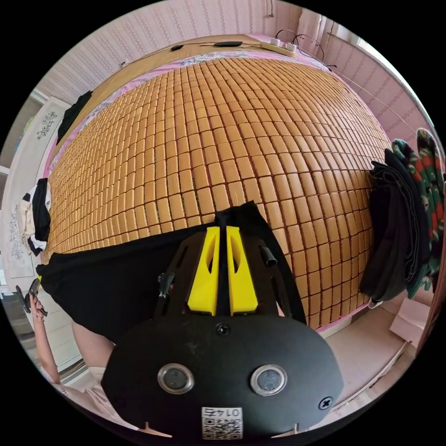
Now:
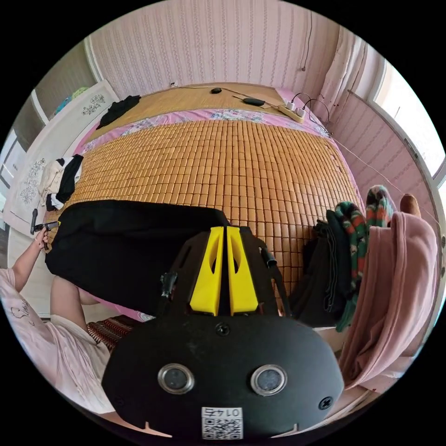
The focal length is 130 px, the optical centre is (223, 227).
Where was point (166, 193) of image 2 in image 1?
[145, 166]
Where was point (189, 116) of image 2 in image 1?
[152, 75]
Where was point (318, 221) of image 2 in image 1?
[376, 163]
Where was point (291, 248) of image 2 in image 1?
[359, 205]
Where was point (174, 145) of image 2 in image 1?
[141, 104]
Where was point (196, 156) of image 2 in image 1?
[176, 103]
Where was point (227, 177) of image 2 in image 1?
[237, 114]
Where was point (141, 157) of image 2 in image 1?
[101, 140]
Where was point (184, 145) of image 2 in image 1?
[154, 99]
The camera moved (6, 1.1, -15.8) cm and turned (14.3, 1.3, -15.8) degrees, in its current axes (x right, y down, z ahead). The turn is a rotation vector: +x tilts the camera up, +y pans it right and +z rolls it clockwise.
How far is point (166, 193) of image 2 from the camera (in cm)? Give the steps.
Same point in image 1: (145, 166)
Lens distortion: too large to triangulate
Estimated depth ≈ 38.6 cm
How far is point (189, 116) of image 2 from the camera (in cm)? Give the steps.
Same point in image 1: (152, 75)
Lens distortion: too large to triangulate
Estimated depth ≈ 55.2 cm
